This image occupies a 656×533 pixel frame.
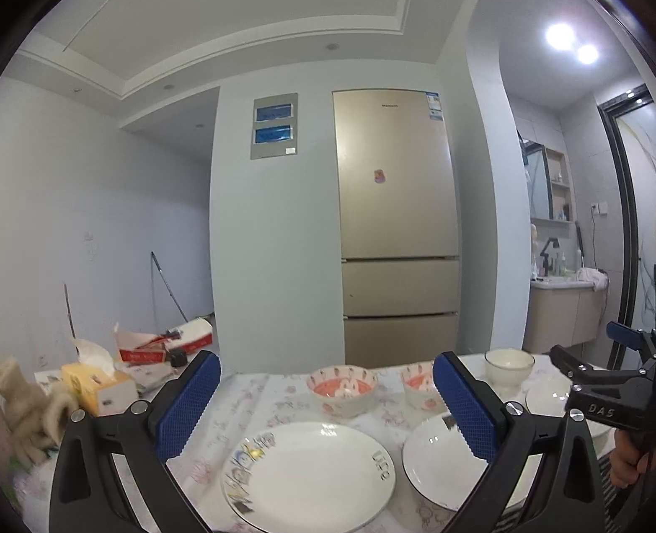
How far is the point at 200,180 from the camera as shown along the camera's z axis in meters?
3.227

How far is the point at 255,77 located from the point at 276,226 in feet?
4.038

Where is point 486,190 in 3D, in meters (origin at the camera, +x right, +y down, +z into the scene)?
(0.829, -0.409, 1.127)

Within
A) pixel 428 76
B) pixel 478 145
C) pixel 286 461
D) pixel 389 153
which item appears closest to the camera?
pixel 286 461

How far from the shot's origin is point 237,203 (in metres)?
1.612

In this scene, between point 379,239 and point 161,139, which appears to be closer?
point 379,239

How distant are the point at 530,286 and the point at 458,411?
1503 mm

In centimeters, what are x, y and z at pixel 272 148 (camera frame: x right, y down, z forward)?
(-37.0, -78.7, 156.3)

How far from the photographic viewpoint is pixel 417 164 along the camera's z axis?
1003mm

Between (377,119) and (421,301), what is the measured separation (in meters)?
0.825

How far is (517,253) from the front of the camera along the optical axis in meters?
1.044

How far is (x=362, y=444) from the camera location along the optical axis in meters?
0.281

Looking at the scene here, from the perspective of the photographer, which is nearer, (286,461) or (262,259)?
(286,461)

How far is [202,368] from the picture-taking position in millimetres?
86

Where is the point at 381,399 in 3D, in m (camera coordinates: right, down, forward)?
(0.101, 0.247, 0.429)

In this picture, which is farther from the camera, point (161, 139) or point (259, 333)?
point (161, 139)

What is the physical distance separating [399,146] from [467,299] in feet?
3.267

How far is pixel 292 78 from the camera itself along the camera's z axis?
1512mm

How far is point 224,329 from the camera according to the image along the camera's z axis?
5.530 feet

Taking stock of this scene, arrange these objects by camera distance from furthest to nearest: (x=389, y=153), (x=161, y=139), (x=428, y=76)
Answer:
(x=161, y=139)
(x=428, y=76)
(x=389, y=153)

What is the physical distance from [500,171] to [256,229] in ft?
4.862

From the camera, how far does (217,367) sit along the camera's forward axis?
9.7 cm

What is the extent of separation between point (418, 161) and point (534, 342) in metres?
1.199
